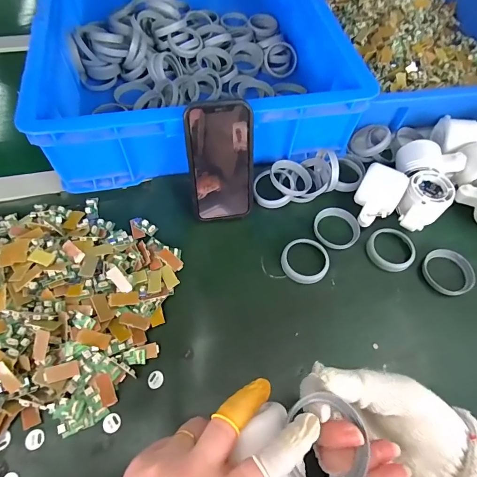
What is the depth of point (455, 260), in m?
0.420
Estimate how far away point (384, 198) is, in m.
0.427
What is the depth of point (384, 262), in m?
0.433
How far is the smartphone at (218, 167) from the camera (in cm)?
41.3
